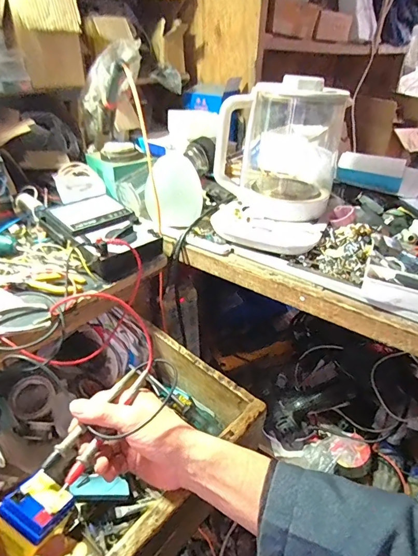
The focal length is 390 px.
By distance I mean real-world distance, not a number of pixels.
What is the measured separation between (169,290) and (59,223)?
0.216 m

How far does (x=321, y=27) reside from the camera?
3.991 feet

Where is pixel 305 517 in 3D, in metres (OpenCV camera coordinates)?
(0.085, 0.210, 0.341)

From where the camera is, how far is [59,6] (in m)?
0.701

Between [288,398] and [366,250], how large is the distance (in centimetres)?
37.2

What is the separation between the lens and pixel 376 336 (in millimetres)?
477

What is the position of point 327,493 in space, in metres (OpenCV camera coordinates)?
(0.107, 0.195, 0.352)

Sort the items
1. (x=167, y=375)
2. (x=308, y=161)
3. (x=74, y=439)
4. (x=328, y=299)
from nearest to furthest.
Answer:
(x=74, y=439) → (x=328, y=299) → (x=167, y=375) → (x=308, y=161)

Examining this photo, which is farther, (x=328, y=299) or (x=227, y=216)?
(x=227, y=216)

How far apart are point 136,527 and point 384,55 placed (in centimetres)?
196.7

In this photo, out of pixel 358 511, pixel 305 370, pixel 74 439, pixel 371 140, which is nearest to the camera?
pixel 358 511

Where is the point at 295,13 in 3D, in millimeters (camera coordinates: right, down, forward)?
(237, -723, 1066)

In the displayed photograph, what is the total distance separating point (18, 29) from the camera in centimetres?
67.8

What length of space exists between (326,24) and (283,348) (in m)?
1.026

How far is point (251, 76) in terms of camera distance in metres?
1.034

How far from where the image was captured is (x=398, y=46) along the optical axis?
1613 mm

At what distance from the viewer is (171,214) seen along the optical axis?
0.672 m

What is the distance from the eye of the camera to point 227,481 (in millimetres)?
370

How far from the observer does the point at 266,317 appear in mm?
899

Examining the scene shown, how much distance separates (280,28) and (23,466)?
116.2 centimetres

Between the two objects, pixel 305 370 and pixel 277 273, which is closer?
pixel 277 273

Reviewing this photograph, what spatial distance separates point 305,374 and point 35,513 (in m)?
0.637

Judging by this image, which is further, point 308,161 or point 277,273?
point 308,161
